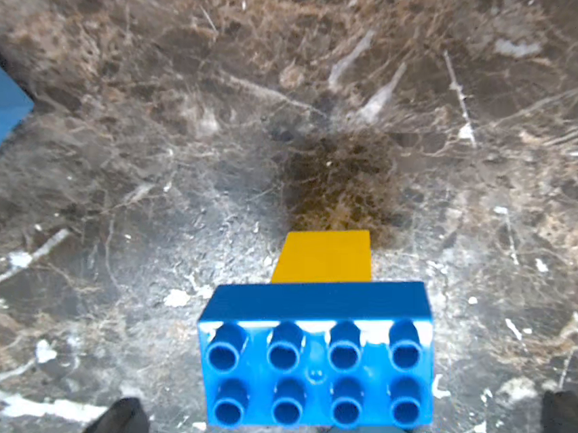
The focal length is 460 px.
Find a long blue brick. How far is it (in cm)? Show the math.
Location: (314, 353)
Endpoints: (201, 355), (433, 355)
Apparent size = 433 − 201 = 232 px
Real size ≈ 6.1 cm
Distance from the camera = focal length × real size ÷ apparent size = 460 × 6.1 ÷ 232 = 12.1 cm
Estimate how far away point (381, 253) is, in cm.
17.9
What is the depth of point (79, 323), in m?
0.189
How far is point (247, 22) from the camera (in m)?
0.161
